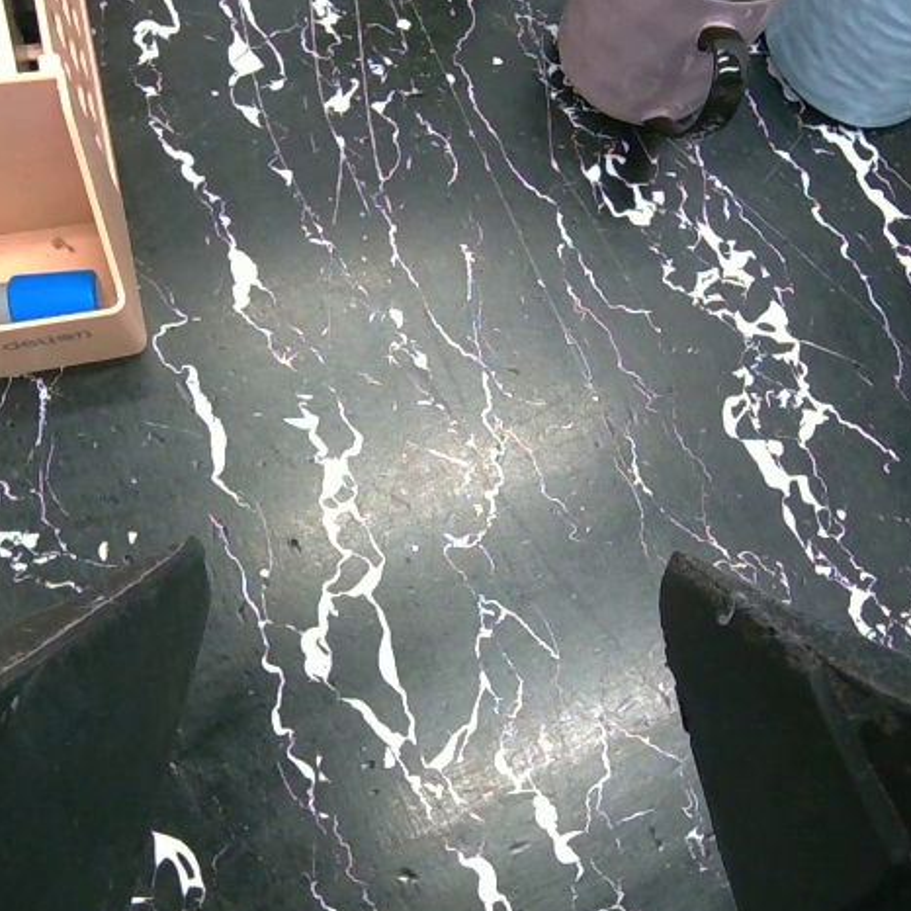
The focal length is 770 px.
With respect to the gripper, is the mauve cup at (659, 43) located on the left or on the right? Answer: Right
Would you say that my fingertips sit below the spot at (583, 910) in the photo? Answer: No
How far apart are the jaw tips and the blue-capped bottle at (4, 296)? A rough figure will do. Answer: About 224 mm
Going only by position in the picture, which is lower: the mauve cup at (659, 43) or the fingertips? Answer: The fingertips
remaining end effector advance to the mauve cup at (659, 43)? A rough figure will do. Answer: About 262 mm
